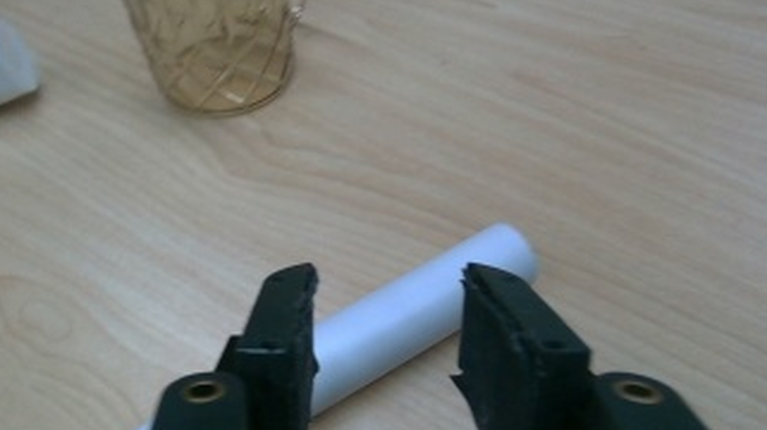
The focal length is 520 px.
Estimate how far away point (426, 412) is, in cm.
16.7
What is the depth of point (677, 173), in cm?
22.1
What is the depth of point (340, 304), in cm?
19.1
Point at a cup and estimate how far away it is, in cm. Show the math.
Position in the image: (213, 29)
Edges: (144, 50), (292, 50)
Span in the image = 292 - 144 = 148 px
True span ≈ 6.8 cm
Depth = focal length × true span / span in the image = 520 × 6.8 / 148 = 23.9 cm
